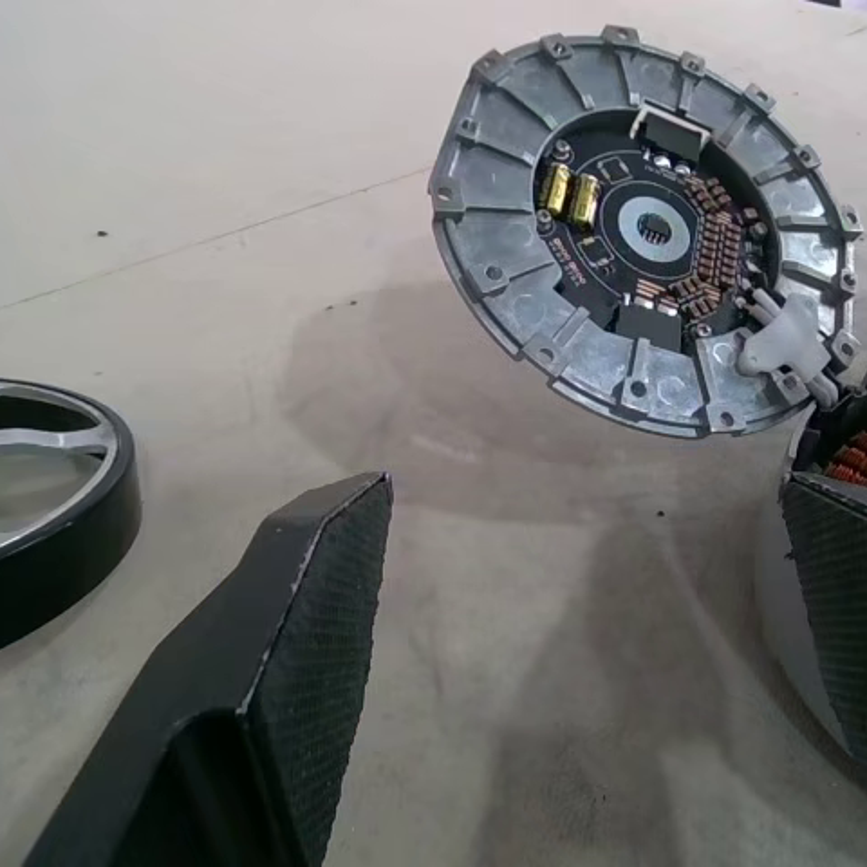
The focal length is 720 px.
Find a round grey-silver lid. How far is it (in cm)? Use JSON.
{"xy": [678, 329], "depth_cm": 13.4}
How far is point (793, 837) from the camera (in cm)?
10.7
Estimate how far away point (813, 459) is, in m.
0.140
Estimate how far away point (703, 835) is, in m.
0.106
